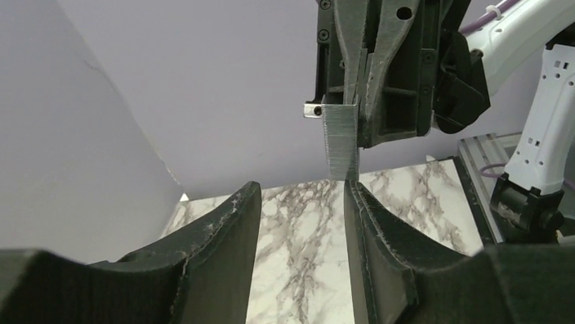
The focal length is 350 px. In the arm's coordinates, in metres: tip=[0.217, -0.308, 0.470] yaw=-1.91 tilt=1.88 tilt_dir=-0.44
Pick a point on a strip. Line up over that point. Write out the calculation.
Strip: at (340, 141)
Going straight down, the gripper lands: below the image
Offset right in the image: about 0.022 m
Offset up in the image: about -0.001 m
Image right, in the arm's axes = (cos(yaw), sin(yaw)) = (cos(-1.91), sin(-1.91)) = (-0.333, -0.943)
Image up, in the arm's axes = (-sin(yaw), cos(yaw)) = (0.943, -0.333)
Move = offset right * image right + offset up * image up = 0.022 * (-0.333, -0.943) + (-0.001) * (0.943, -0.333) = (-0.008, -0.020) m
New position = tip + move = (0.217, -0.308) + (-0.008, -0.020) = (0.209, -0.328) m
Distance to move = sqrt((-0.008)^2 + (-0.020)^2) = 0.022 m
Lined up to begin with (within 0.02 m)? 0.022 >= 0.02, so no
